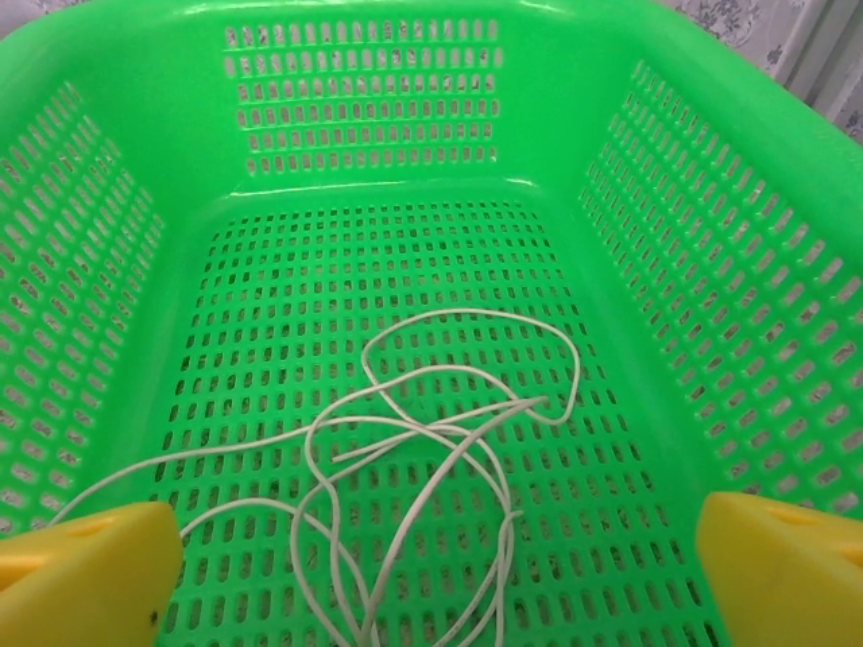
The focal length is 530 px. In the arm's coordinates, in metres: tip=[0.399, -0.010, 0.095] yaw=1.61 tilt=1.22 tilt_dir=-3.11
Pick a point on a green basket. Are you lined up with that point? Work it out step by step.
Green basket: at (366, 95)
Where the gripper would land if it went straight down: (435, 632)
Offset right in the picture ≈ -0.030 m
Offset up in the picture ≈ 0.208 m
Picture right, in the arm's axes = (cos(yaw), sin(yaw)) = (cos(1.61), sin(1.61)) = (-0.039, 0.999)
Picture up, in the arm's axes = (-sin(yaw), cos(yaw)) = (-0.999, -0.039)
Move = offset right × picture right + offset up × picture up = -0.030 × (-0.039, 0.999) + 0.208 × (-0.999, -0.039) = (-0.207, -0.038) m
Target = tip + move = (0.399, -0.010) + (-0.207, -0.038) = (0.192, -0.048) m
Distance to move = √((-0.207)² + (-0.038)²) = 0.210 m
Lined up (within 0.02 m)? 0.210 ≥ 0.02, so no
